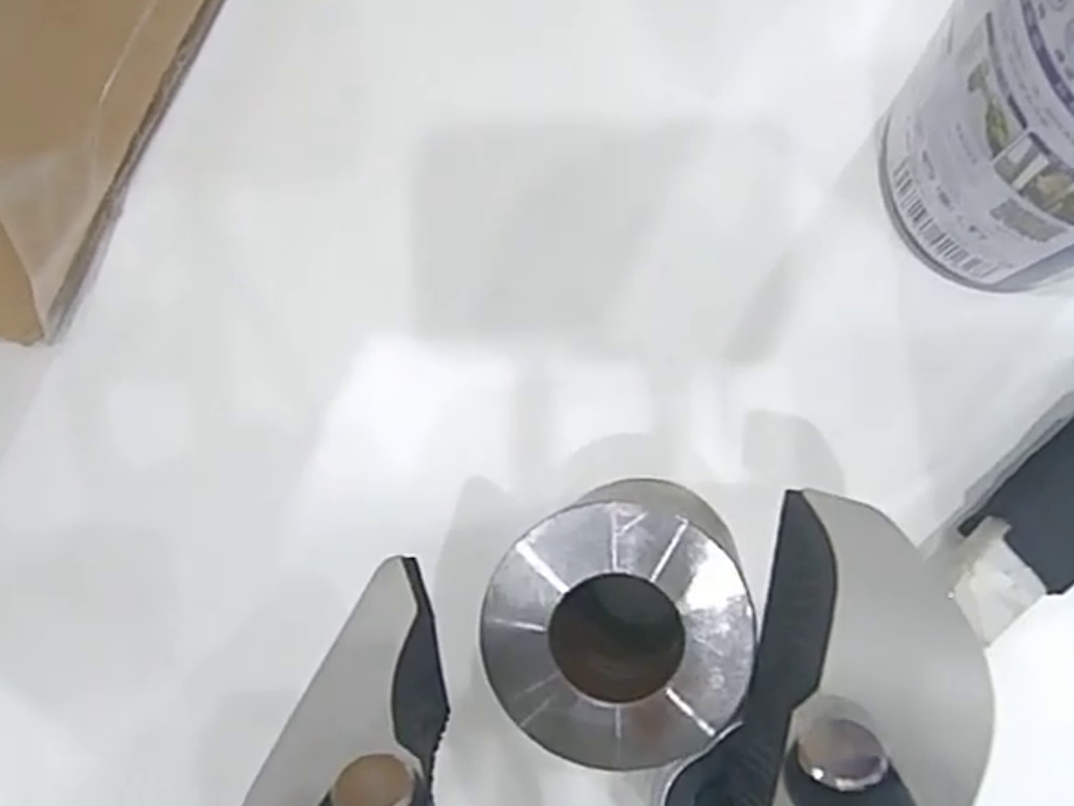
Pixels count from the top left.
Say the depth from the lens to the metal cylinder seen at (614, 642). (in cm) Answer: Around 12.0 cm.
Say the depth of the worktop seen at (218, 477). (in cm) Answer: Around 17.4 cm.
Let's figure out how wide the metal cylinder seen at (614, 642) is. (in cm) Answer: About 3.6 cm across.
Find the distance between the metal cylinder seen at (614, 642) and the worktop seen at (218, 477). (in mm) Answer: About 100 mm apart.
